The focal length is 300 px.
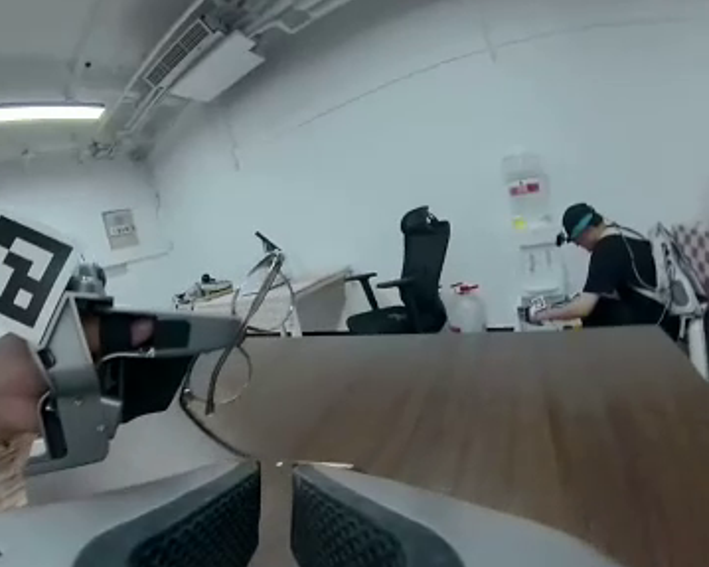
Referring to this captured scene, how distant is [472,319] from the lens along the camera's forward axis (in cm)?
208.3

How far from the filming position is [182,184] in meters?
3.507

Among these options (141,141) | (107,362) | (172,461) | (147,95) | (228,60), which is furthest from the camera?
(141,141)

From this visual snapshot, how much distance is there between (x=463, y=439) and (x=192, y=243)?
4.124 m

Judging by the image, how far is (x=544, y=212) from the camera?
75.05 inches

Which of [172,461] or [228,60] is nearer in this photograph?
[172,461]

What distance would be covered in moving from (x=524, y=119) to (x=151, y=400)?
2555 millimetres

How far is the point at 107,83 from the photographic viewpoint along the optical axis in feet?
7.338

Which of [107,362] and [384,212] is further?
[384,212]

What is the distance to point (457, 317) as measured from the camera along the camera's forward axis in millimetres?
2128

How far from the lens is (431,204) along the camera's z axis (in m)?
2.377

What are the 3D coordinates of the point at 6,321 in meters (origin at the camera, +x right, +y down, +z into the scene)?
(-0.171, 0.013, 0.085)

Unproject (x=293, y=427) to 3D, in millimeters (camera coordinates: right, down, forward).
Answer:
(-94, 239, 451)

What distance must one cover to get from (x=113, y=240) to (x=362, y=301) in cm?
343.2

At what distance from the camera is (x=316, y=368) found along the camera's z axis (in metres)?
0.668

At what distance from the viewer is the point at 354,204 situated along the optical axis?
2.642 metres

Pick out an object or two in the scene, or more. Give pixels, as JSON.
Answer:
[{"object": "glasses", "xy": [222, 376]}]

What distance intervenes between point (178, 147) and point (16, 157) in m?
2.153
